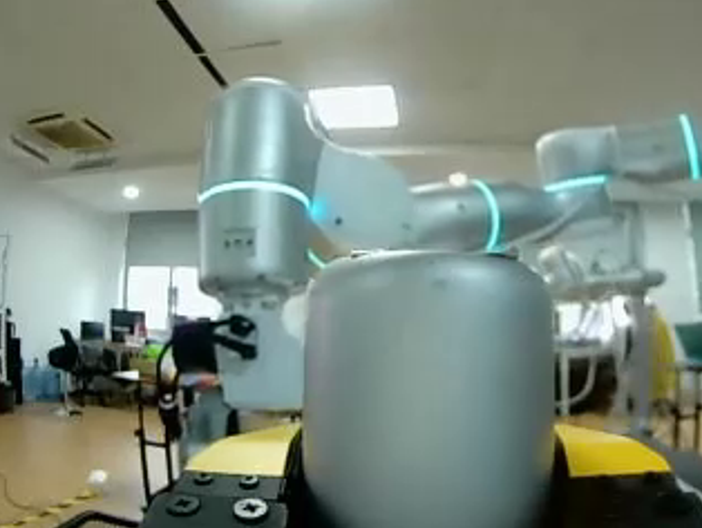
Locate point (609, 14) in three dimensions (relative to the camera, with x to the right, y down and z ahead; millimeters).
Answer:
(1392, -1391, 2077)

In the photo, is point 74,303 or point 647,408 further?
point 74,303

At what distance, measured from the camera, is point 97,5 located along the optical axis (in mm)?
2066

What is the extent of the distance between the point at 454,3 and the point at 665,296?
152.47 inches

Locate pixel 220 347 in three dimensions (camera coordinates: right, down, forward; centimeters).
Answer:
(-9.8, 6.2, 34.1)

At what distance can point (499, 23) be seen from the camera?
2.32 metres

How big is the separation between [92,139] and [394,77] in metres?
2.85

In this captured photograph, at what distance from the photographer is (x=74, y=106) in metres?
3.19

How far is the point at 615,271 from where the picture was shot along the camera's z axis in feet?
6.03

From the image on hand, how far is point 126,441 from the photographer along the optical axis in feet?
11.26

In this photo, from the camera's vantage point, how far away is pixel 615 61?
2522 millimetres

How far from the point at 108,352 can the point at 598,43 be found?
559.0 cm

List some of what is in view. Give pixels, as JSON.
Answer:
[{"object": "probe", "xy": [430, 435]}]

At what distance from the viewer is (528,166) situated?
429.3cm

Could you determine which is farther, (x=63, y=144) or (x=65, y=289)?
(x=65, y=289)

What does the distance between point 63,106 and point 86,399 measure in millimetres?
3315

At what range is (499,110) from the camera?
11.095 ft
